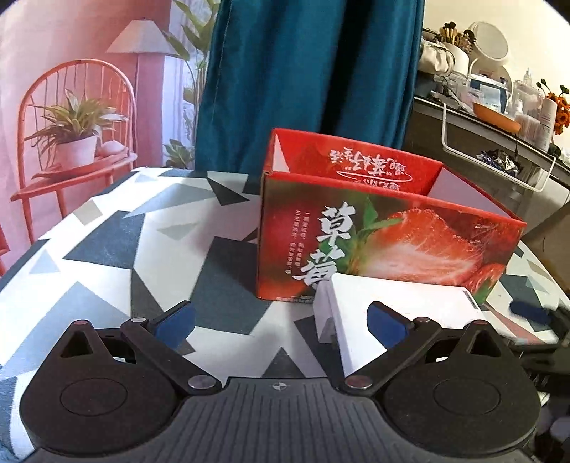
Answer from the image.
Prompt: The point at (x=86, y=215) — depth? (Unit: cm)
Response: 34.6

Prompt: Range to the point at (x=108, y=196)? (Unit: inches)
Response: 16.0

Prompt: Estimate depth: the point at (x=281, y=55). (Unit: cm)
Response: 39.8

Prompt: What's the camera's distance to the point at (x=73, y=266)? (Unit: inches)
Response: 9.8

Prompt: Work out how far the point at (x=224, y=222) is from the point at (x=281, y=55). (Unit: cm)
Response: 31.9

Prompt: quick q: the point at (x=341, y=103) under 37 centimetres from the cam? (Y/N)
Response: N

